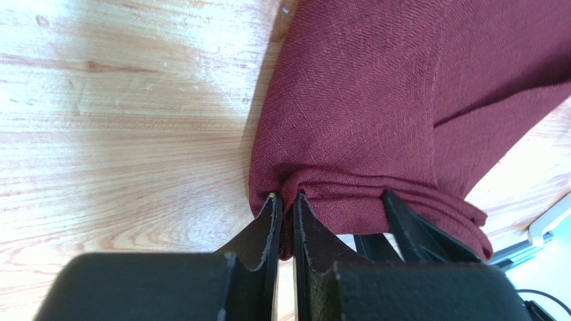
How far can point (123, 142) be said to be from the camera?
111 mm

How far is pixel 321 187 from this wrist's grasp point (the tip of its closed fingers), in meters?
0.025

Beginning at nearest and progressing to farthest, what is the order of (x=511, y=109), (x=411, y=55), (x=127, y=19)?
(x=127, y=19) → (x=411, y=55) → (x=511, y=109)

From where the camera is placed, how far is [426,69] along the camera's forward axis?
159 mm

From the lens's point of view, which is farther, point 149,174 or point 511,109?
point 511,109

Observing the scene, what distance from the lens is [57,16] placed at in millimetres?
82

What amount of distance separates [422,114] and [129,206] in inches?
6.63

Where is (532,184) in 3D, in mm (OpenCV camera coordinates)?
(328, 29, 386)

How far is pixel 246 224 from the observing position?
6.64 inches

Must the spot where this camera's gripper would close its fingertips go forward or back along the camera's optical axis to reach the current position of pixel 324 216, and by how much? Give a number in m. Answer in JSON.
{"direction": "forward", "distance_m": 0.021}

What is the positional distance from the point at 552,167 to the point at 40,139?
1.718 feet

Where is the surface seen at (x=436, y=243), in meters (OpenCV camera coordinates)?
(0.094, 0.051, 0.184)

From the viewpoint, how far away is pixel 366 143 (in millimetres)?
168

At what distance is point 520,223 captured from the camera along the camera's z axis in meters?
0.477

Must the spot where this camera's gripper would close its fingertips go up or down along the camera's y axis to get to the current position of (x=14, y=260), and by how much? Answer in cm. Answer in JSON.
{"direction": "down", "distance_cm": 2.0}

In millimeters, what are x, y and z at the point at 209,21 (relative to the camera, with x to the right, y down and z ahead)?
(-28, -50, 101)

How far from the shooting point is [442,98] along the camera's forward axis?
18.3 cm

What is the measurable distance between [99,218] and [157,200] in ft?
0.079

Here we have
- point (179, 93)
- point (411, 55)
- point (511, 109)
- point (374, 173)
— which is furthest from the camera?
point (511, 109)

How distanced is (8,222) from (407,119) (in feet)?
0.638

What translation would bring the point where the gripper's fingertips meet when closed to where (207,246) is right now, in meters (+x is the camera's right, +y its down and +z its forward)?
(-0.046, 0.028, 0.015)

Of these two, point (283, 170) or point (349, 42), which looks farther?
point (283, 170)

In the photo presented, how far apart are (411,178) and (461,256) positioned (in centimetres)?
5.9

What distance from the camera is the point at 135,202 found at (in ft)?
0.418

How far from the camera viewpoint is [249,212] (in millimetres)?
164

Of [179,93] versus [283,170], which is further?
[283,170]

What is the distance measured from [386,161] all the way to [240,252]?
0.443ft
